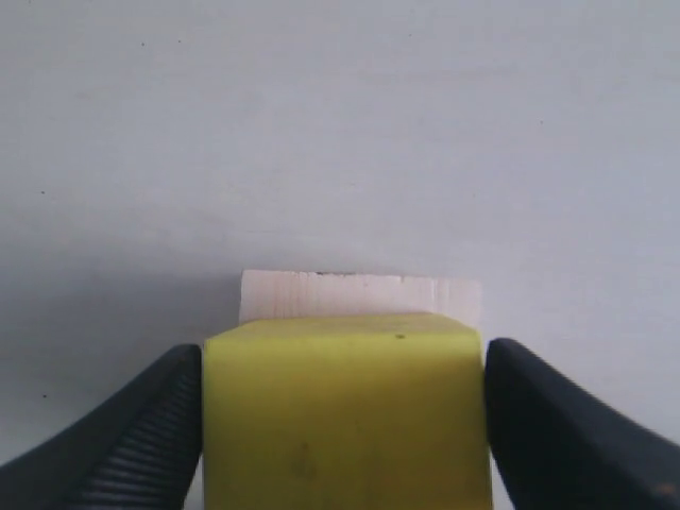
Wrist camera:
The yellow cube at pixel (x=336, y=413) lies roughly 2cm from the fingertips.
